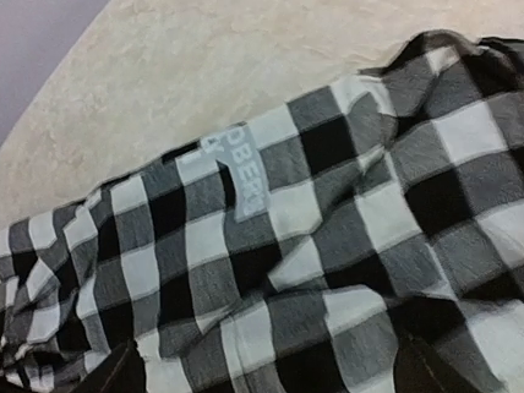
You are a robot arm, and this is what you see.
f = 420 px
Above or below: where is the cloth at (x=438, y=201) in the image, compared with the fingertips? above
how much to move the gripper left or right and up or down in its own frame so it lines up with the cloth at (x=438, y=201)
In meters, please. right by 0.112 meters, down by 0.050 meters
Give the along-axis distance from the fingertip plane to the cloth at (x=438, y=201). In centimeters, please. approx. 15.5 centimeters
